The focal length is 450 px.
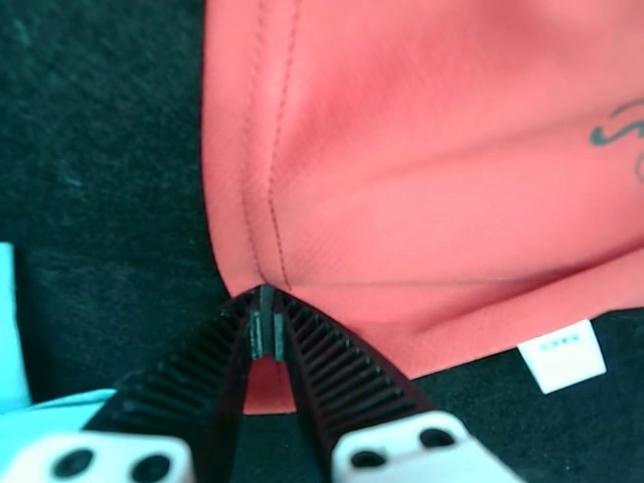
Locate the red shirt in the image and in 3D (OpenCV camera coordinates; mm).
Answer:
(434, 171), at (32, -20, 132)

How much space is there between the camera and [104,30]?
106 mm

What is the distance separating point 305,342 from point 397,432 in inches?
1.30

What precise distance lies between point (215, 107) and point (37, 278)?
0.071 meters

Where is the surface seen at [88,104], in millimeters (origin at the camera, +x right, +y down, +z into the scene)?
(-58, -33, 113)

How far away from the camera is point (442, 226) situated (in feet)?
0.446

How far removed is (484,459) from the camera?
0.074 metres

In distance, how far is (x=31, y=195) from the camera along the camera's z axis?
12.1cm

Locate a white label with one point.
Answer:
(562, 355)

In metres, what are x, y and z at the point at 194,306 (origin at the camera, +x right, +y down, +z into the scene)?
(-0.038, 0.020, 0.136)

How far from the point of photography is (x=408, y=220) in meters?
0.134

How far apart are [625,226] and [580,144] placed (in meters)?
0.033

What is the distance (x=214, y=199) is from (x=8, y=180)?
53 mm

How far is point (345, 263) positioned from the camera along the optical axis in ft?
0.438

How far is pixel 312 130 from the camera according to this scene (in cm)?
12.0

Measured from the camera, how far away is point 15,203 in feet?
0.397
